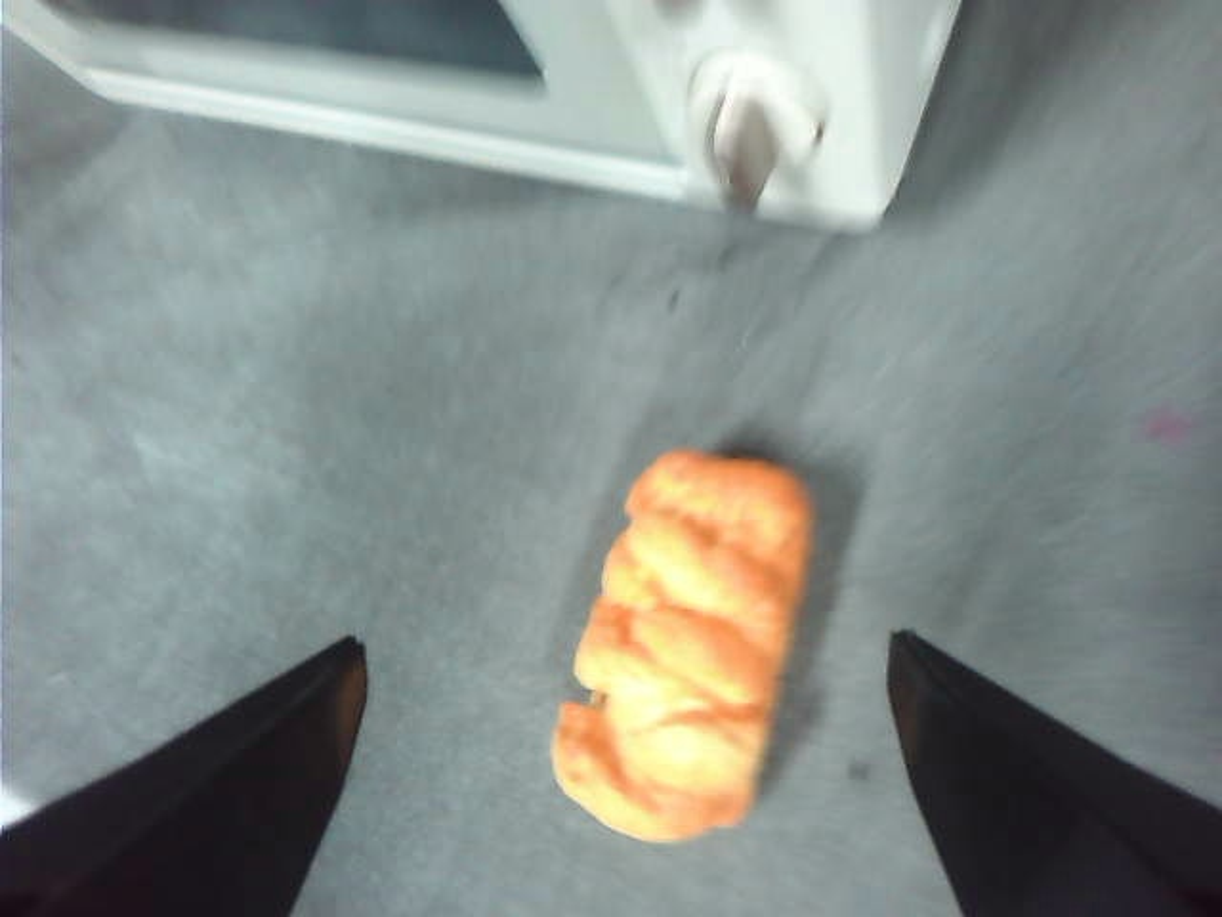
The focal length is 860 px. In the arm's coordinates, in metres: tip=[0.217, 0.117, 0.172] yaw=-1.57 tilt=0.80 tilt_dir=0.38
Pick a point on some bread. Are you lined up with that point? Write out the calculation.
Bread: pixel (684, 640)
Going straight down, the gripper lands at: (804, 725)
Error right in the picture ≈ -0.023 m
Error up in the picture ≈ 0.019 m
Picture right, in the arm's axes = (cos(yaw), sin(yaw)) = (cos(-1.57), sin(-1.57)) = (0.001, -1.000)
Picture up, in the arm's axes = (-sin(yaw), cos(yaw)) = (1.000, 0.001)
Move = error right · picture right + error up · picture up = -0.023 · (0.001, -1.000) + 0.019 · (1.000, 0.001) = (0.019, 0.023) m
Target = tip + move = (0.217, 0.117) + (0.019, 0.023) = (0.236, 0.140) m
Distance to move = √(0.019² + 0.023²) = 0.030 m
Lined up (within 0.02 m)? 0.030 ≥ 0.02, so no
